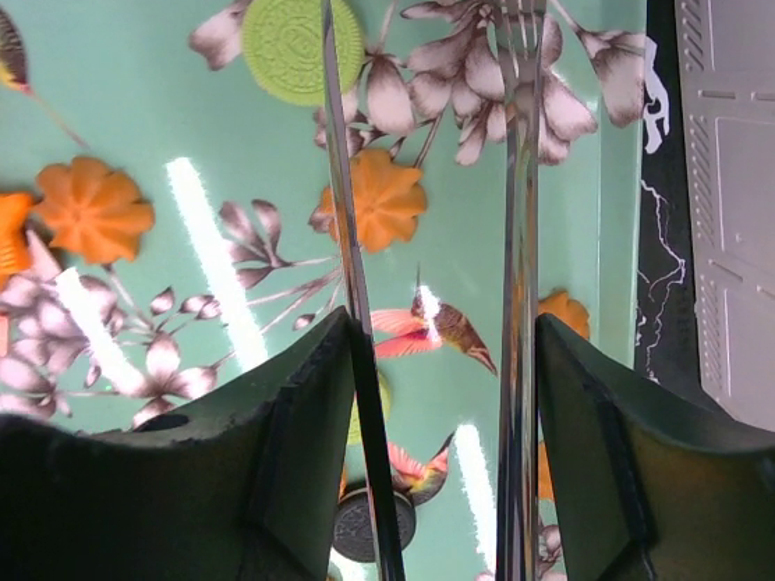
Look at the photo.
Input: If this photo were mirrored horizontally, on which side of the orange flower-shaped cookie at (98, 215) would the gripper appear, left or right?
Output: left
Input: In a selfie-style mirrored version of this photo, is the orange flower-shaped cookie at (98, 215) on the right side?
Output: yes
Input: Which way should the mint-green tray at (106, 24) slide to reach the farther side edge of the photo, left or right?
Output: right
